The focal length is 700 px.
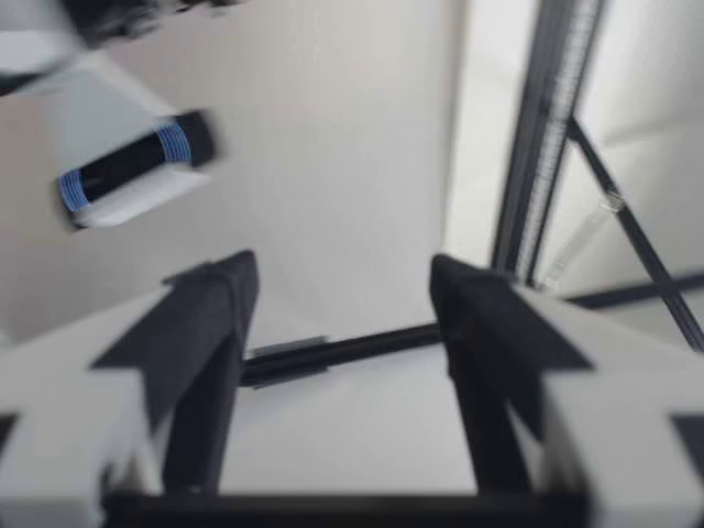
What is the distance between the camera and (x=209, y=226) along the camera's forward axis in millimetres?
743

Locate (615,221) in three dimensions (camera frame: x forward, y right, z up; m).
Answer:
(0.826, 0.315, 0.061)

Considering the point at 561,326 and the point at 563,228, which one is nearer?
the point at 561,326

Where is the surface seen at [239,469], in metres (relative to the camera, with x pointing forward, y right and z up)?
(0.669, -0.104, -0.187)

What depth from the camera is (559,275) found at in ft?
2.75

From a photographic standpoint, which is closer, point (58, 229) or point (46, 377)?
point (46, 377)

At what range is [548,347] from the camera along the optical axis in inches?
2.89

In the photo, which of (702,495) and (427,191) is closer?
(702,495)

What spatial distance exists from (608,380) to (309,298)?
0.71 metres

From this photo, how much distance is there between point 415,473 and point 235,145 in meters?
0.38

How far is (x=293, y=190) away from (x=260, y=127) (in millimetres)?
74

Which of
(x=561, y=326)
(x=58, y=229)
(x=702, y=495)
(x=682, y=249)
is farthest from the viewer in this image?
(x=682, y=249)

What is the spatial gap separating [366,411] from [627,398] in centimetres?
67.8

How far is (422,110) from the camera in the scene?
732 mm

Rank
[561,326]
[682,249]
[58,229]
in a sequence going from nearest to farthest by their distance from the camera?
[561,326] → [58,229] → [682,249]

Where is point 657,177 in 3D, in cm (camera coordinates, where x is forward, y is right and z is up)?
(80.6, 35.5, 11.1)

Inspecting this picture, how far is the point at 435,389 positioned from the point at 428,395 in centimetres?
1.0

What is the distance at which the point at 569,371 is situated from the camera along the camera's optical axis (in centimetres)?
6.8

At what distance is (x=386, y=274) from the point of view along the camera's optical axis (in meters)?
0.78

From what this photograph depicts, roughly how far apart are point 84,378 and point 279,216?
684 mm

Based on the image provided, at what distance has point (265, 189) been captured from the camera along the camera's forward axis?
738 mm

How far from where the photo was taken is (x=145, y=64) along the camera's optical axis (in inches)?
27.21

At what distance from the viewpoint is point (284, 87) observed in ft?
2.32
